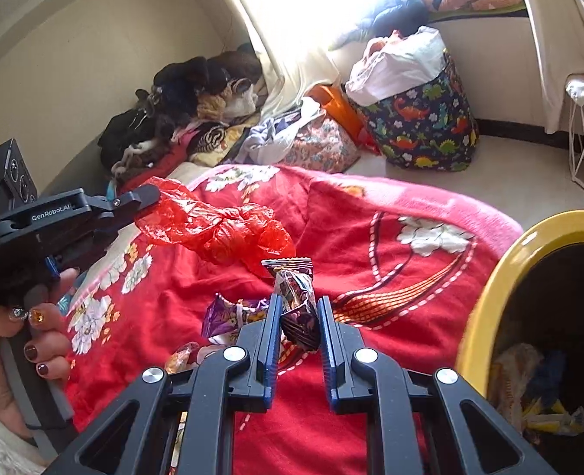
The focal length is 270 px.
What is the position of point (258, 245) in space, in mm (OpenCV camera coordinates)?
(-26, 6, 202)

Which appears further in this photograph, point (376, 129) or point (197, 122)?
point (197, 122)

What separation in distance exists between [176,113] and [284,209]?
1501 millimetres

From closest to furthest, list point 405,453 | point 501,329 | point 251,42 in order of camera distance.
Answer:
point 405,453
point 501,329
point 251,42

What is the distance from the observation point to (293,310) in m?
0.109

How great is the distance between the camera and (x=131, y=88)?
1.742m

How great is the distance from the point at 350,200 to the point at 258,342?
0.251m

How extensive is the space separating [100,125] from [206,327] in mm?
2350

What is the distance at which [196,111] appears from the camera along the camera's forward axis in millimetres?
1488

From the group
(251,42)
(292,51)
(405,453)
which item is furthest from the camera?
(251,42)

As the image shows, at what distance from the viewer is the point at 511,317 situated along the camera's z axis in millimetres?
130

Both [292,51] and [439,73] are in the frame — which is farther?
[292,51]

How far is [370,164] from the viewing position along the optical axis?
137.5 centimetres

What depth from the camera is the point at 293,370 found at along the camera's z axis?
0.203 metres

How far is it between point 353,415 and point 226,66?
193.4 centimetres

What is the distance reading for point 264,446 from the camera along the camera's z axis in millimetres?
153

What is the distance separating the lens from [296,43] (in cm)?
136.4

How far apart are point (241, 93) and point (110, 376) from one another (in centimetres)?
166.7

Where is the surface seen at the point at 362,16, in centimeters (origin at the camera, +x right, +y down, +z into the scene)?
(39.0, -126.6, 108.5)

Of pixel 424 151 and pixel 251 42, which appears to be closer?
pixel 424 151

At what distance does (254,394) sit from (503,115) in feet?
4.822

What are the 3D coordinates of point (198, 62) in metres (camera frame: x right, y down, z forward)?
(-0.609, -1.119, 1.355)

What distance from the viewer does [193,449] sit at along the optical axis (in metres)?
0.041
